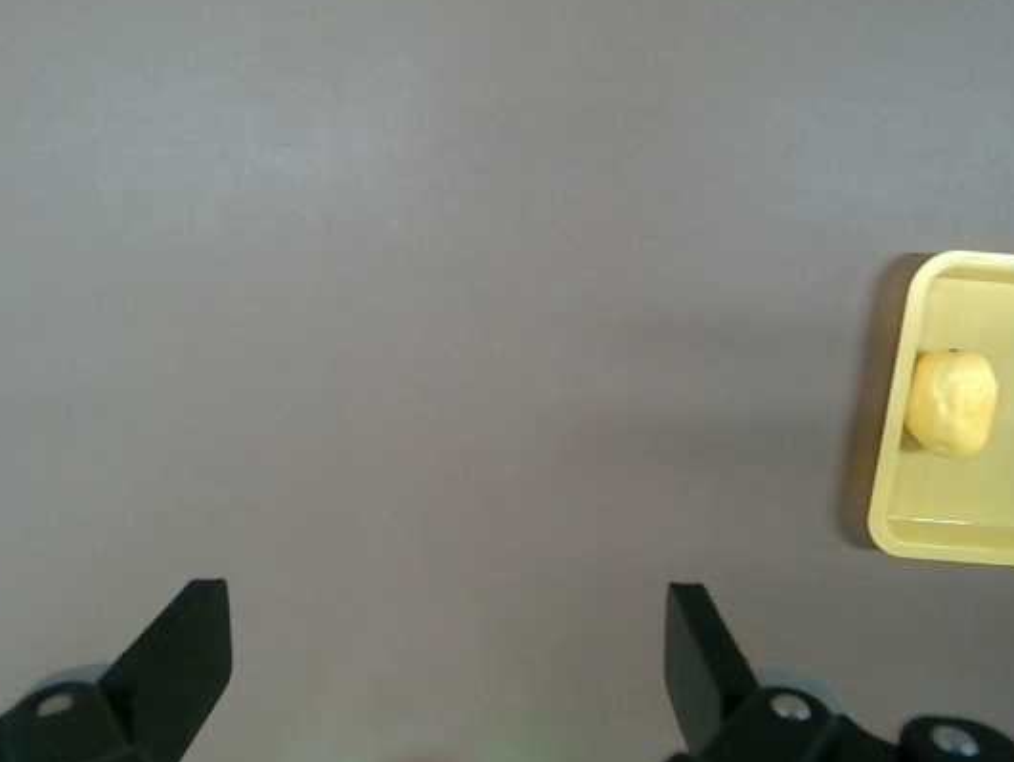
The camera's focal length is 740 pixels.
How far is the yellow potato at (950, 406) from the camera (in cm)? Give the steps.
Physical size ≈ 7.9 cm
Edges: (943, 454), (960, 352)
Size in pixels = sqrt((960 - 943)^2 + (454 - 352)^2) = 103 px
Depth = focal length * physical size / size in pixels = 740 * 7.9 / 103 = 56.8 cm
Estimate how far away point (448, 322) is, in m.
0.597
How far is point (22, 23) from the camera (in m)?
0.574
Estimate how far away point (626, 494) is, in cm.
61.3
